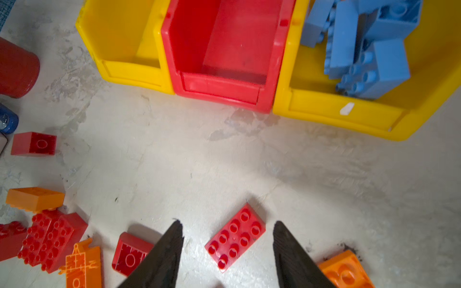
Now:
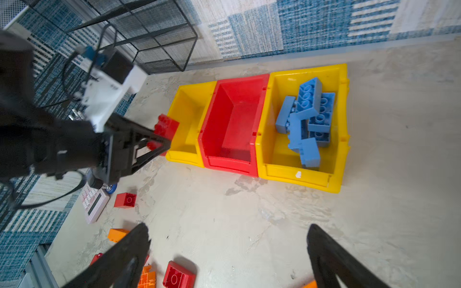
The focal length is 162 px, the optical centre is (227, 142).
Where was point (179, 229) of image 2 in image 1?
[135, 189]
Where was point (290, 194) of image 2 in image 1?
[312, 140]
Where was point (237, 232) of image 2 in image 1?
[228, 193]
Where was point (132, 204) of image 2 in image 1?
[50, 151]
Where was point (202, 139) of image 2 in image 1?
[170, 34]
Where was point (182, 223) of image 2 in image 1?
[139, 180]
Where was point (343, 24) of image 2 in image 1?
out of view
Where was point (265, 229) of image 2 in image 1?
[272, 188]
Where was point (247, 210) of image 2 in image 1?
[245, 162]
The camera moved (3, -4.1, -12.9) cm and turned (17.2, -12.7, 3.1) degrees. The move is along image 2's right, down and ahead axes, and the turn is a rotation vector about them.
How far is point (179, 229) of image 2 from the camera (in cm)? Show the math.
Match in image 1: (135, 189)
Lens distortion: small, but non-square pixels can throw off triangulation
Depth by eye ≈ 35.4 cm
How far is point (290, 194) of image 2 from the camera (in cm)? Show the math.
Match in image 1: (312, 140)
Lens distortion: small
Without the rotation = (312, 140) rotated by (-17.2, 12.7, -3.1) degrees = (371, 187)
Parallax in x = 371 − 290 = 81 px
Pixels from centre = 371 − 227 = 144 px
Depth = (focal length × move right − pixels from centre × move ahead) ÷ parallax = (162 × 3 − 144 × (-12.9)) ÷ 81 = (486 − (-1857.6)) ÷ 81 = 2343.6 ÷ 81 = 28.9 cm
